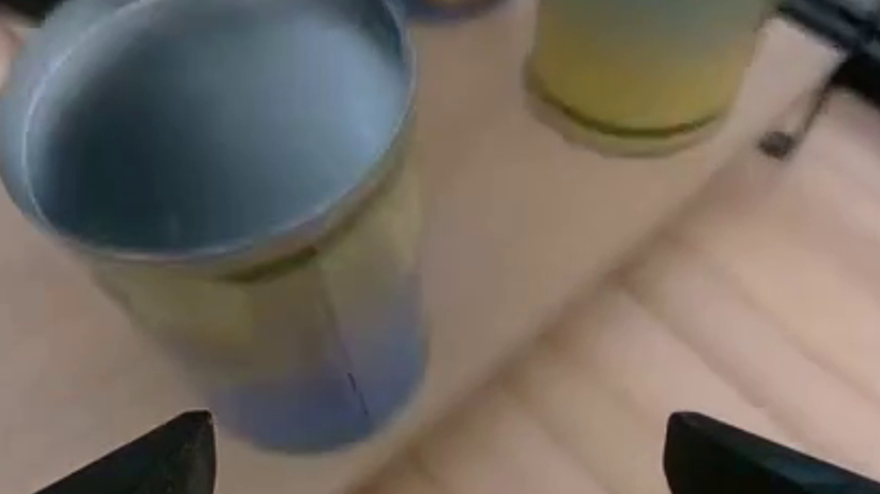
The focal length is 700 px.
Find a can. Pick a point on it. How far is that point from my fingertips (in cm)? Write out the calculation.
Where the fingertips would meet: at (450, 436), depth ≈ 10.9 cm
Can: at (205, 106), depth ≈ 11.5 cm
Forward = object depth - fingertip depth = 11.5 - 10.9 = 0.6 cm
Right of the fingertips ≈ -4.0 cm
Down from the fingertips ≈ -5.3 cm
Distance = sqrt(forward^2 + right^2 + down^2) = sqrt(0.6^2 + (-4.0)^2 + (-5.3)^2) = 6.7 cm
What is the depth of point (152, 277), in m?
0.105
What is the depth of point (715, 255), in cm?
24.8
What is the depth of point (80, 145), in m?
0.113
